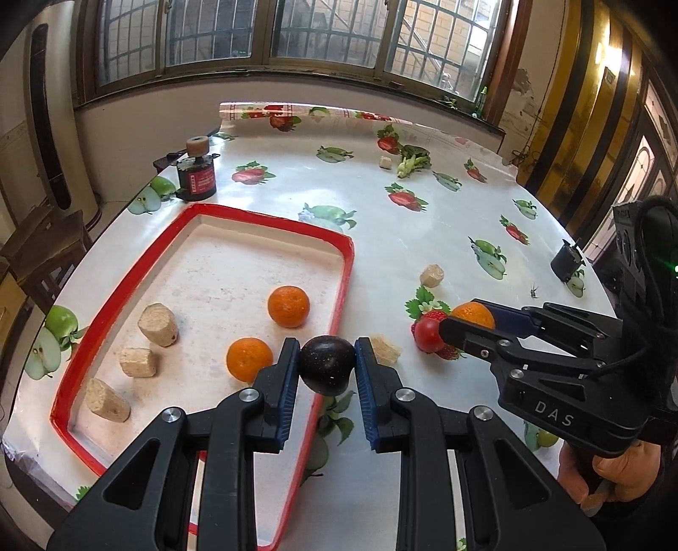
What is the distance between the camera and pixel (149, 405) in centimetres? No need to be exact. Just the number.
16
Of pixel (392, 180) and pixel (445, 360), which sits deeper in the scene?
pixel (392, 180)
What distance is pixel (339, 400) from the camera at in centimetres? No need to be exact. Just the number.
19
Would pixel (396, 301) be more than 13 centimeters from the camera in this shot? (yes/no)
yes
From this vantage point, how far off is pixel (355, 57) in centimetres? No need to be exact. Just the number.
106
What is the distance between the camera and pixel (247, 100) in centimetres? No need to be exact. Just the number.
109
